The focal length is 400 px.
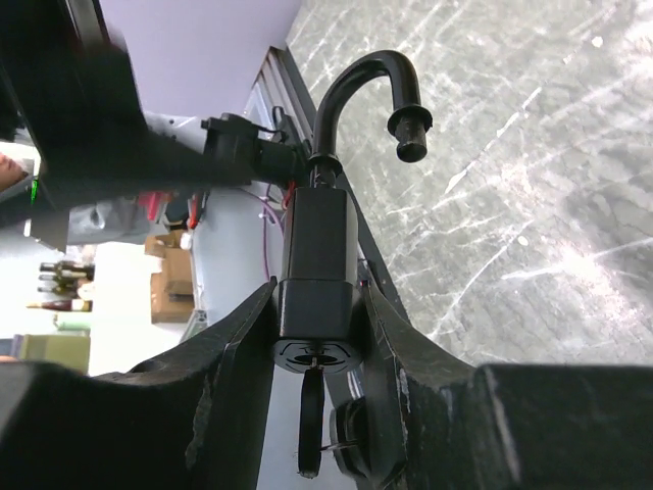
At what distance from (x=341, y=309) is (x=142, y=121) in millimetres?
156

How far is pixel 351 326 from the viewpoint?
0.342ft

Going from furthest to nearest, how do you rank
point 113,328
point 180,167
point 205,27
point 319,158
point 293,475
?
point 113,328
point 205,27
point 293,475
point 180,167
point 319,158

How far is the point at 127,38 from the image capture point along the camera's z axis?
0.665 m

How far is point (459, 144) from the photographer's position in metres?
0.358

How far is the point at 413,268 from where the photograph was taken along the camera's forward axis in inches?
15.30

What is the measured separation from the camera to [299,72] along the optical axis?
2.152 ft

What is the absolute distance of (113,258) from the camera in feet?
8.790

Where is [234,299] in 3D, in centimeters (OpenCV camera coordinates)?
(-19.2, 10.9, 77.2)

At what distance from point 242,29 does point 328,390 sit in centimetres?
63.2

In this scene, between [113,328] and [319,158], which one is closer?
[319,158]

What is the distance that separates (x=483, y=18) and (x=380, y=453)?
0.380 meters

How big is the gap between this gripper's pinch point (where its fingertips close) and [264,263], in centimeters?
53.3

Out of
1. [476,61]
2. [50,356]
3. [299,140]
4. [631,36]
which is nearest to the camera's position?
[631,36]

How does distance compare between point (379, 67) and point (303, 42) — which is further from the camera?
point (303, 42)

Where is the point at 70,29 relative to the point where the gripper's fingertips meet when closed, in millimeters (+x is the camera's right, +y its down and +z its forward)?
(-103, -106, 14)

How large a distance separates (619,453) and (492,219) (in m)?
0.313

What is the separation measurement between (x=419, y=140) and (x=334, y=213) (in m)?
0.033

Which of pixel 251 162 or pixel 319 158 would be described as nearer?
pixel 319 158

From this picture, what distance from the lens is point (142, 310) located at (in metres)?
2.526

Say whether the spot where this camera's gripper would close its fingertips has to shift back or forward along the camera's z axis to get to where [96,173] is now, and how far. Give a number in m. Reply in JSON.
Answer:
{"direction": "forward", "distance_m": 0.020}

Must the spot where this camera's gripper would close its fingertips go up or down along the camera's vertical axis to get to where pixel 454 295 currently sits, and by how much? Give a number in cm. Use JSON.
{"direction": "down", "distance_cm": 2.7}

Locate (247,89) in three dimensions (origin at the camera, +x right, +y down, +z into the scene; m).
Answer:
(-0.178, -0.315, 0.819)

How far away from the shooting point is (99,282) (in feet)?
8.329

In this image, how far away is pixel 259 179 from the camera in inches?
23.39

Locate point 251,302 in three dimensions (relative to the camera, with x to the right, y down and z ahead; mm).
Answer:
(-25, 18, 120)

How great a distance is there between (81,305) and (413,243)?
2.624 metres
